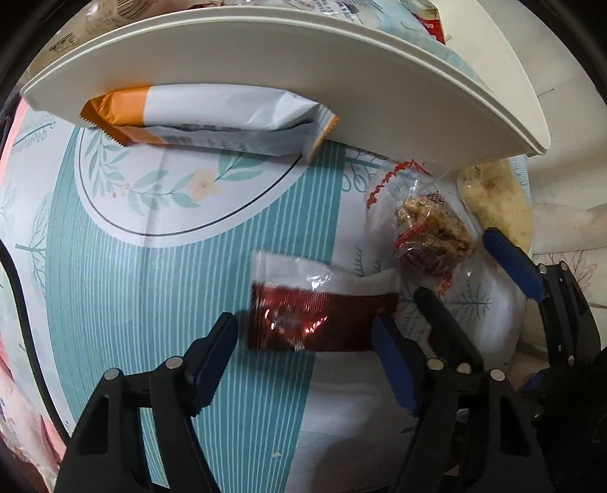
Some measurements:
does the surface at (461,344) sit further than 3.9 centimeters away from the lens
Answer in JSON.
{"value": true}
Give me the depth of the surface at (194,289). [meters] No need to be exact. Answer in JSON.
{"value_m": 0.12}
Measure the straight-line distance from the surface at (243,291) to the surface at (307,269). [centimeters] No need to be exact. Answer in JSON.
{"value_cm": 4}
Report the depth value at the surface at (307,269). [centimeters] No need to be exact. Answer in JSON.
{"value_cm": 12}
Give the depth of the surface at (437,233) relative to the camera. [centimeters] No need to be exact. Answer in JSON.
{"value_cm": 11}
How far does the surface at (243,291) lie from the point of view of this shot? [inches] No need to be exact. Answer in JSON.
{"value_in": 5}
